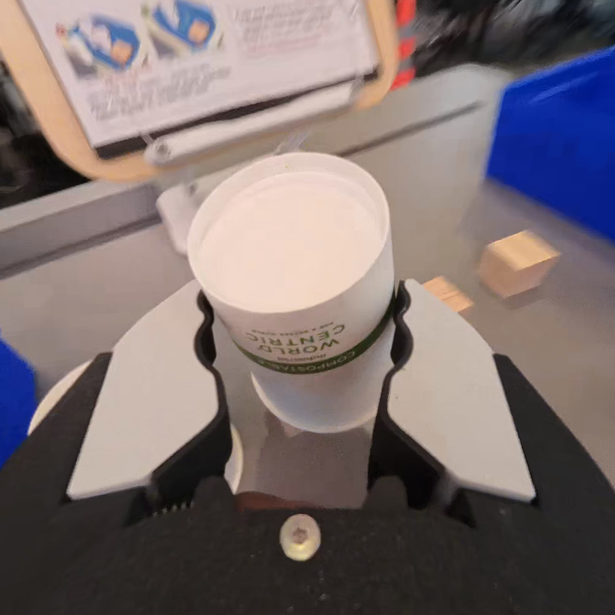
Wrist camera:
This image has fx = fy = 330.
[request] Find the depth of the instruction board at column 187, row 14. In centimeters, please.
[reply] 26.9 cm
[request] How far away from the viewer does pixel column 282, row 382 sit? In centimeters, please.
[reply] 12.7 cm
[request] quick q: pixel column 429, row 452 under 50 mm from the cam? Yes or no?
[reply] No
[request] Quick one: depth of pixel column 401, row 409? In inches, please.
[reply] 2.9 in
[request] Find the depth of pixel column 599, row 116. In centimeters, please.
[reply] 46.2 cm
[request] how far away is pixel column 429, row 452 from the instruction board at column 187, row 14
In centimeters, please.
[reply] 35.7 cm
